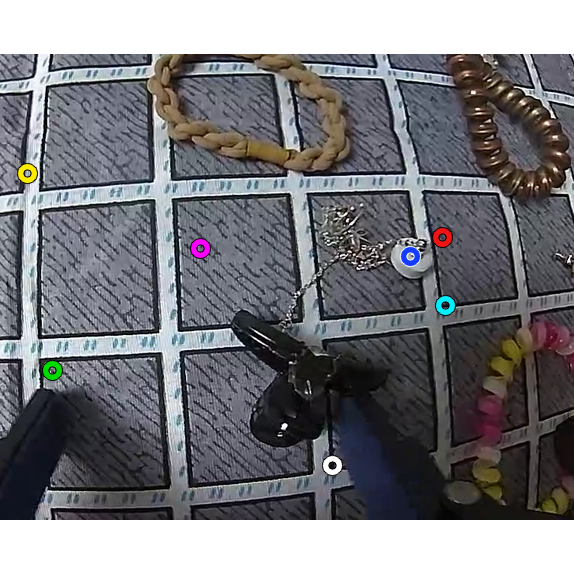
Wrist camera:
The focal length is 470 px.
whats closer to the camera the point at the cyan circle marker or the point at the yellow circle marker The point at the yellow circle marker
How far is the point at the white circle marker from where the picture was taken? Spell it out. Thirteen centimetres
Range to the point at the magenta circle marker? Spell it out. Thirteen centimetres
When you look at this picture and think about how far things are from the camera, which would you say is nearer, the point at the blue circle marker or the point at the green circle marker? The point at the green circle marker
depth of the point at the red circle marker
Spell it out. Fifteen centimetres
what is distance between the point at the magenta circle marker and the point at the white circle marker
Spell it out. Seven centimetres
